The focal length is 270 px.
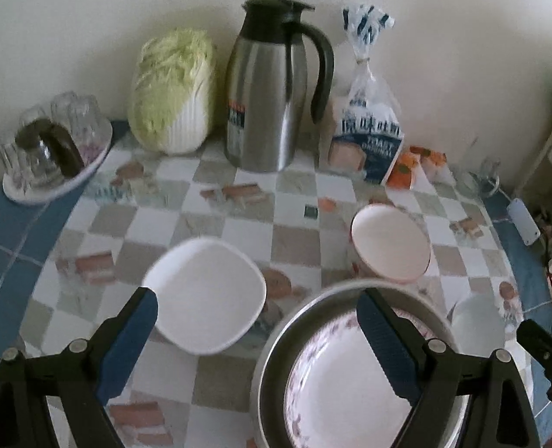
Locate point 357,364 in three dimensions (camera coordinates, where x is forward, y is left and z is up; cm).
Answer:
(23.7, -8.5, -14.2)

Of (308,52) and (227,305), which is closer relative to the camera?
(227,305)

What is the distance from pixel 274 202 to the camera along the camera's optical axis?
39.5cm

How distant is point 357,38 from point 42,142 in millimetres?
530

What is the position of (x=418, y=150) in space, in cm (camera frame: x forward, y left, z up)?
(49.9, -30.7, 15.3)

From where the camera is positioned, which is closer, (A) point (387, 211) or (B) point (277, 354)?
(B) point (277, 354)

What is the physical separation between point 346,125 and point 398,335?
0.36 meters

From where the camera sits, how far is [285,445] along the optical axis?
16.0cm

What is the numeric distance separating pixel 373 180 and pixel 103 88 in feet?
1.88

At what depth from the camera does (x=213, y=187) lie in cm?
39.8

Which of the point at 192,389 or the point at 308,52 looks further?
the point at 308,52

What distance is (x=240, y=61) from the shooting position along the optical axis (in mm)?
311

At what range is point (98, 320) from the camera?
24.5 centimetres

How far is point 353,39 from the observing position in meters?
0.33

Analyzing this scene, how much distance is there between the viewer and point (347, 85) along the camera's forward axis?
1.316 ft

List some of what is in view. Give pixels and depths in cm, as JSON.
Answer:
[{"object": "bread bag", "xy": [370, 131], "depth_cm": 37.3}, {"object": "plain white bowl", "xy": [474, 319], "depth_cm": 27.6}, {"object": "white square dish", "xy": [209, 293], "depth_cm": 28.5}, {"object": "wide metal basin", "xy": [277, 349], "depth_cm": 21.2}, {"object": "napa cabbage", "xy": [169, 92], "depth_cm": 31.5}, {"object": "steel thermos jug", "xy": [269, 92], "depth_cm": 33.8}]

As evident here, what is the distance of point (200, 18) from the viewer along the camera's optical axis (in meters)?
0.34

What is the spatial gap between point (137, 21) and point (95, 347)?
0.52m
